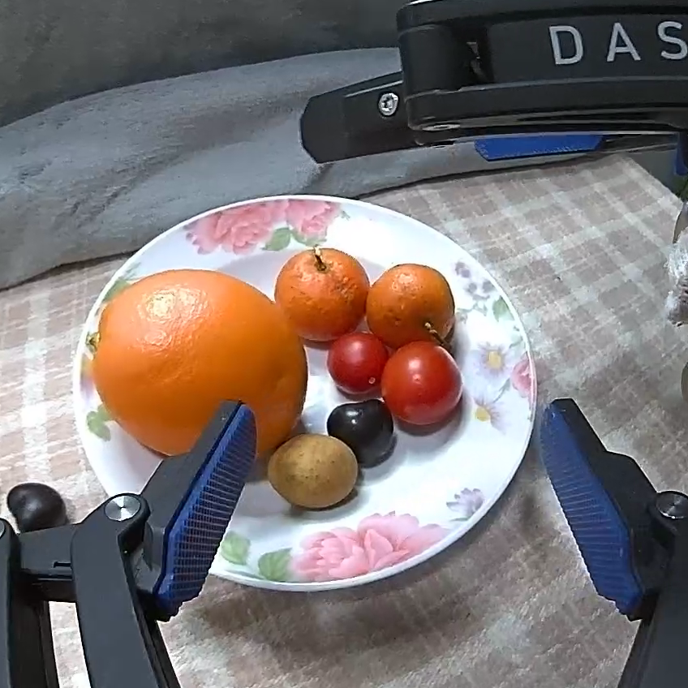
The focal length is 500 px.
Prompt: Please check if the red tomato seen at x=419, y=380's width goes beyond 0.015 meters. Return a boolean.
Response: true

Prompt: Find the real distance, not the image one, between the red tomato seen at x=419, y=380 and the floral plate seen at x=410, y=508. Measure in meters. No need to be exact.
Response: 0.05 meters

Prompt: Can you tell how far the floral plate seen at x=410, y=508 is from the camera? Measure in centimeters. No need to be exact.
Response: 15 centimeters

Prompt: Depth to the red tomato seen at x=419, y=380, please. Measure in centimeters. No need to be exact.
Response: 18 centimeters

